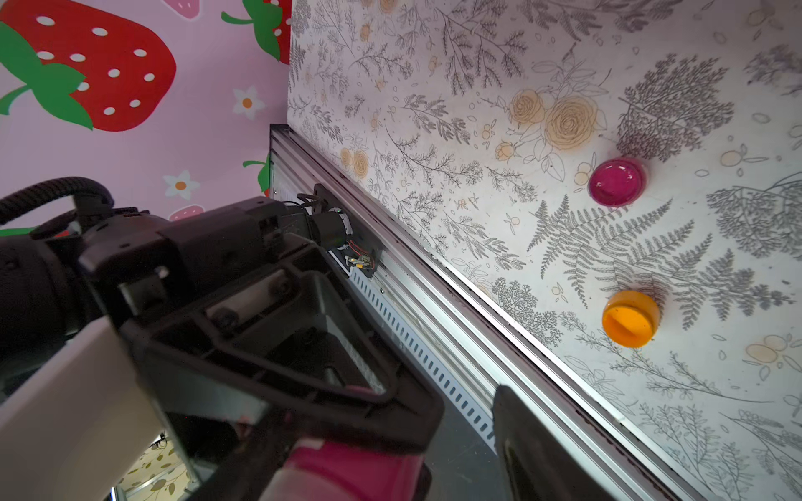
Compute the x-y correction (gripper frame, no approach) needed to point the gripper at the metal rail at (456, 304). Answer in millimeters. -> right: 77 millimeters and down: 143 millimeters
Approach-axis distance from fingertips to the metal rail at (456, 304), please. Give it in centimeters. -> roughly 24.0 centimeters
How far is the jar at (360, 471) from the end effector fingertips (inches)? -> roughly 1.1 inches
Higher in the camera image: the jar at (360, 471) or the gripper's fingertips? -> the gripper's fingertips
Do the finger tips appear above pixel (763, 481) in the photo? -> yes
